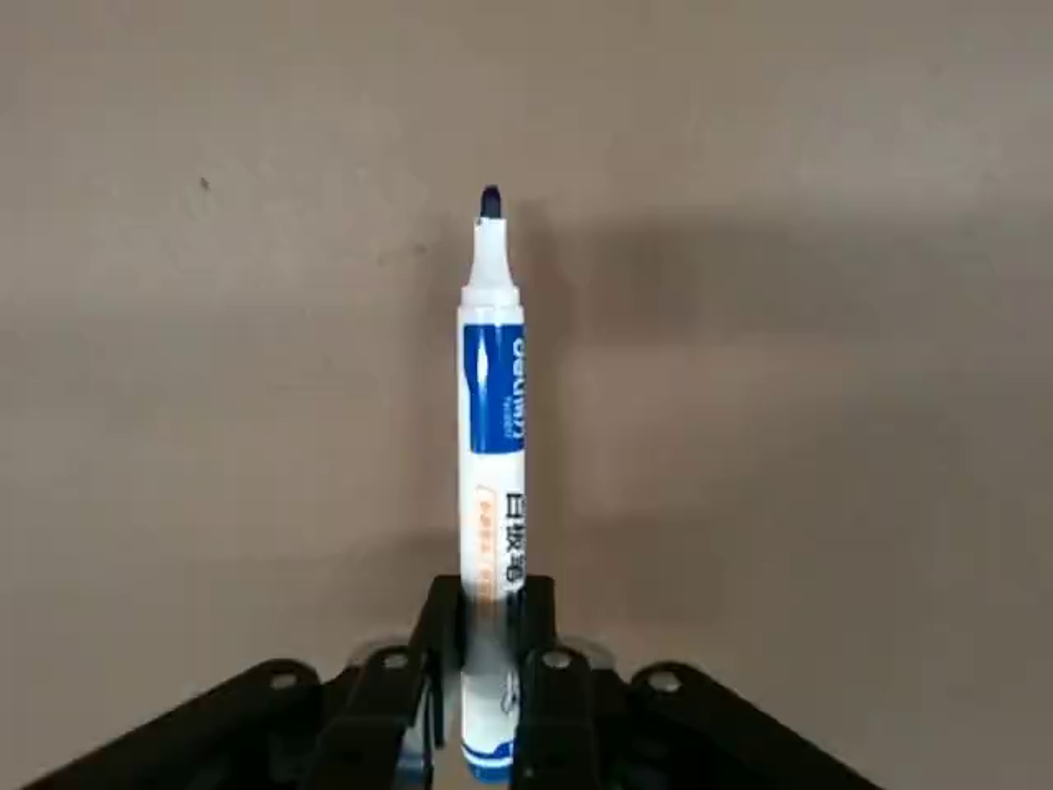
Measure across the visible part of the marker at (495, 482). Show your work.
Real size ≈ 1.5 cm
Edge pixels: (457, 483), (523, 482)
Size in the image = √((523 − 457)² + (483 − 482)²) = 66 px
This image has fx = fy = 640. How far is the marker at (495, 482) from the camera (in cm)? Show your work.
Depth = focal length × real size / size in the image = 640 × 1.5 / 66 = 14.5 cm
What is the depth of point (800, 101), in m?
0.156
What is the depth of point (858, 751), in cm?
19.4
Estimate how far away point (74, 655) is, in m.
0.190
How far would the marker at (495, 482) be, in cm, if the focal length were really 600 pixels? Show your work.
Depth = focal length × real size / size in the image = 600 × 1.5 / 66 = 13.6 cm
